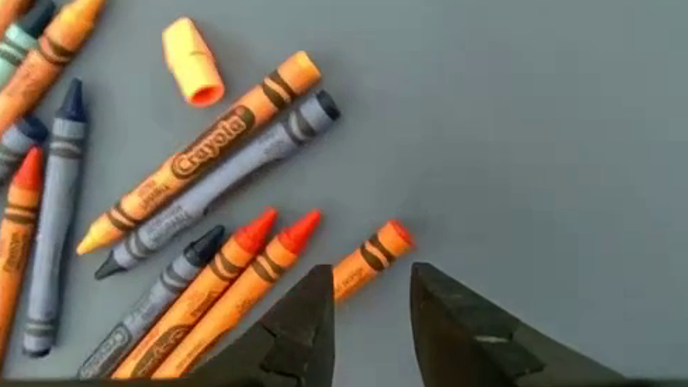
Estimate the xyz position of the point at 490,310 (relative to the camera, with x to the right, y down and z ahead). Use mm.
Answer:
(25, 20, 78)

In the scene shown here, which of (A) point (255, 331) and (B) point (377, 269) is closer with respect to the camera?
(A) point (255, 331)

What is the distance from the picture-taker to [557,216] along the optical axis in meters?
0.117

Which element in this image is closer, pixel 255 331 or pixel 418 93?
pixel 255 331

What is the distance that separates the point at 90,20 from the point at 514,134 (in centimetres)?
12.0

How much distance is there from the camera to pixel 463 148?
11.9 cm

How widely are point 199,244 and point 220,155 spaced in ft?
0.088

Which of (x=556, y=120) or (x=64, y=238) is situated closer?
(x=556, y=120)

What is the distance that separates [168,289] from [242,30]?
7.7 cm

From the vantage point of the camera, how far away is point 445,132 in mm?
119

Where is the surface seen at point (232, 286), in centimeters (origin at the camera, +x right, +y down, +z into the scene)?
(-3.2, 2.7, 13.2)

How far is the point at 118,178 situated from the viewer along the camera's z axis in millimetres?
136

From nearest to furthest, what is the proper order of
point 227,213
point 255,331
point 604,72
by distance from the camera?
point 255,331 < point 604,72 < point 227,213

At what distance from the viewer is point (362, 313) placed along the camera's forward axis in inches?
5.07

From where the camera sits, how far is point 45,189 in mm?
136

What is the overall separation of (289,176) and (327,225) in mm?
17

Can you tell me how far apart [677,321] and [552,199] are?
4.3 centimetres

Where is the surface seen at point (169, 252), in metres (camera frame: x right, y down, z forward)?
(-0.052, 0.018, 0.135)

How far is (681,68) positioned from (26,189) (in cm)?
17.9

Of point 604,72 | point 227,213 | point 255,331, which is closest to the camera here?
point 255,331

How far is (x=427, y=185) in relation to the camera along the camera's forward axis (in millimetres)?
121

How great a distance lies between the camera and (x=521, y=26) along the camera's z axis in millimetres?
113

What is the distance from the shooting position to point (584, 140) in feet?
0.372
